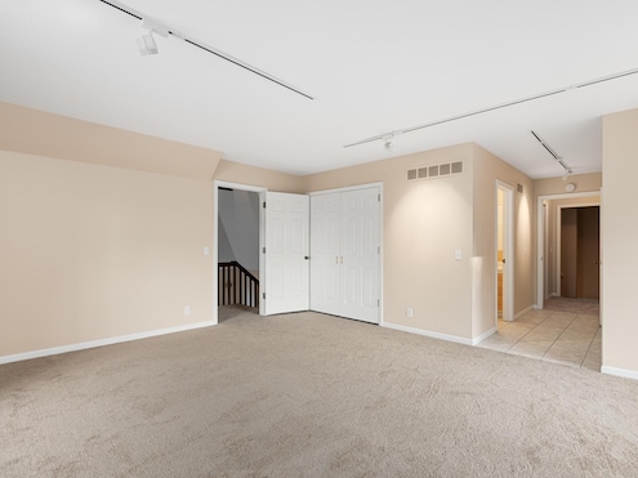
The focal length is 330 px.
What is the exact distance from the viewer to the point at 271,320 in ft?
18.0

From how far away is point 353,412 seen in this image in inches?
96.1

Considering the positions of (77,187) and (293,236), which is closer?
(77,187)

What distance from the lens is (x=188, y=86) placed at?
2.86 m

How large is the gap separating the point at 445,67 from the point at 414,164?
2314 millimetres

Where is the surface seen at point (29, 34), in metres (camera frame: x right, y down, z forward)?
(-1.86, -1.31, 2.17)

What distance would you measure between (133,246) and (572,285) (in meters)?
9.54

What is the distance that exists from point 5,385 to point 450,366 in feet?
13.9

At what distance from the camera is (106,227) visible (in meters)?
4.27

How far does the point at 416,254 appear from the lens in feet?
15.3

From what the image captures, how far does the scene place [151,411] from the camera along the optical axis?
2.50 meters

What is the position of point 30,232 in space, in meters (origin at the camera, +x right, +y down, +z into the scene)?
(-3.25, -0.07, 3.74)

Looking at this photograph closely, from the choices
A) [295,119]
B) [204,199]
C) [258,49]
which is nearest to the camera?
[258,49]

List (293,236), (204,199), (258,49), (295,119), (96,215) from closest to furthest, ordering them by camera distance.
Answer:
1. (258,49)
2. (295,119)
3. (96,215)
4. (204,199)
5. (293,236)

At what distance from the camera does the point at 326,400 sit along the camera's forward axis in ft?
8.71

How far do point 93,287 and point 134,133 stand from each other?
1999mm

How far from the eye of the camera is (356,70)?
256cm

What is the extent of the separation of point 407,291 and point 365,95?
9.39 feet

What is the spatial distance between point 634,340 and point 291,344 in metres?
3.59

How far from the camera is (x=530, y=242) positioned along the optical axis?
6389 mm

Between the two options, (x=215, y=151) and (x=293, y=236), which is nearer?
(x=215, y=151)

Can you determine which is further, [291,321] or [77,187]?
[291,321]

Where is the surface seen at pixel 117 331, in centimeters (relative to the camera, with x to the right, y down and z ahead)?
(-264, 123, 431)
